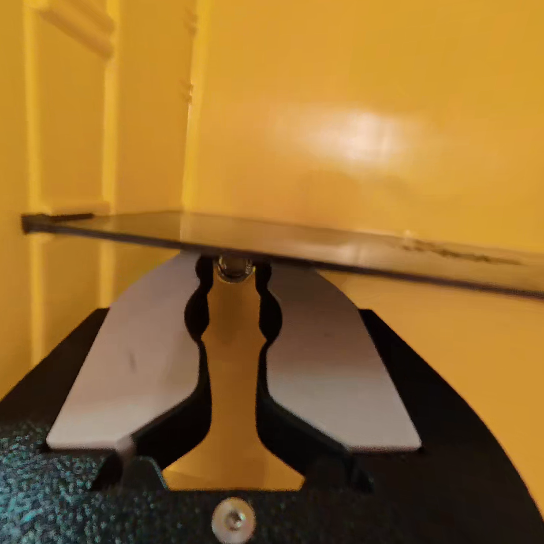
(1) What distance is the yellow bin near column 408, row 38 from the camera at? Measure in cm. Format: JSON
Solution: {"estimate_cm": 12.7}
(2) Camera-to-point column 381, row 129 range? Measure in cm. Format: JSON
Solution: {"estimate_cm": 13.4}
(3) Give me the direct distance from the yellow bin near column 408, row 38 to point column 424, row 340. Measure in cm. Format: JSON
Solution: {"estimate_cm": 11.0}
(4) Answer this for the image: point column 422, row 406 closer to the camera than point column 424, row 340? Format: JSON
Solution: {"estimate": true}
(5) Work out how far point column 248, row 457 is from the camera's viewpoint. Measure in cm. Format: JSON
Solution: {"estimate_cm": 16.9}
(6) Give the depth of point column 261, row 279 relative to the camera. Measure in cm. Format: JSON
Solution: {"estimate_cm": 11.7}
